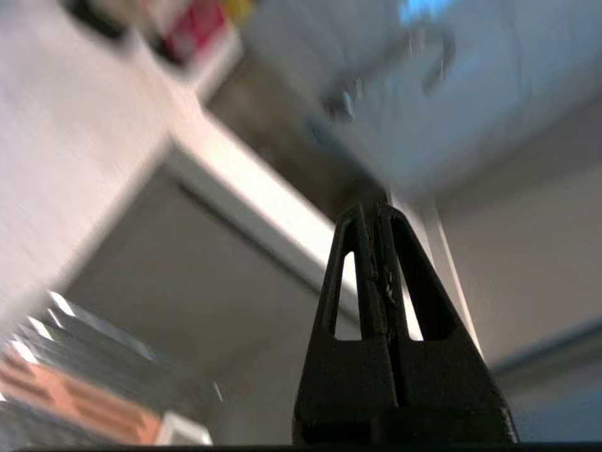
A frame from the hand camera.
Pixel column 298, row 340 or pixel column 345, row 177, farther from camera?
pixel column 345, row 177

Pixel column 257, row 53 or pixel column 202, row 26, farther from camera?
pixel column 257, row 53

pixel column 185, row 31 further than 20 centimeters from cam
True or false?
True.

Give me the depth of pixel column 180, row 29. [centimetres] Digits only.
50.6

